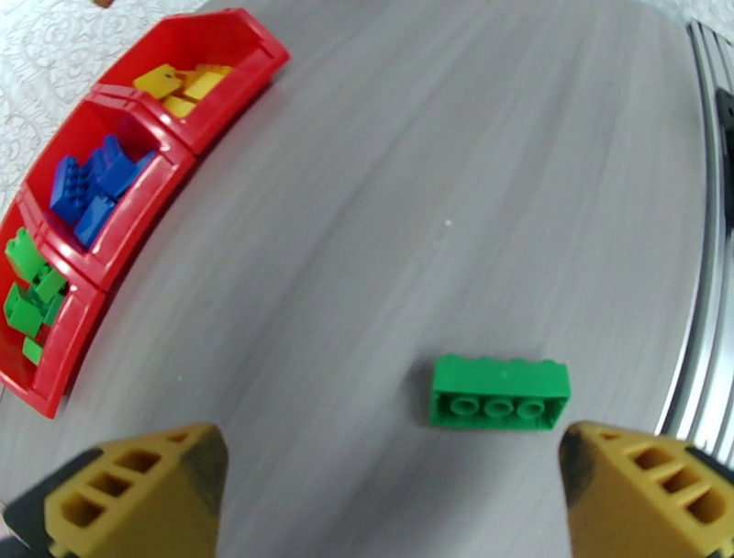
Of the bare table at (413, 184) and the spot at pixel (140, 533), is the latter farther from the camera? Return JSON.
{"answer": false}

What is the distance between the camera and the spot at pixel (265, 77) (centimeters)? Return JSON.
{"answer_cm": 28}

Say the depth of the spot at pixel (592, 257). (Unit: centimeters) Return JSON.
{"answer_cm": 21}

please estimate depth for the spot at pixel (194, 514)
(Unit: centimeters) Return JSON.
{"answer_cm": 7}

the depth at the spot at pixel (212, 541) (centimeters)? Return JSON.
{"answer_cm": 7}

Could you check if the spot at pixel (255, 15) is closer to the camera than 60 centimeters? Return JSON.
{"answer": true}

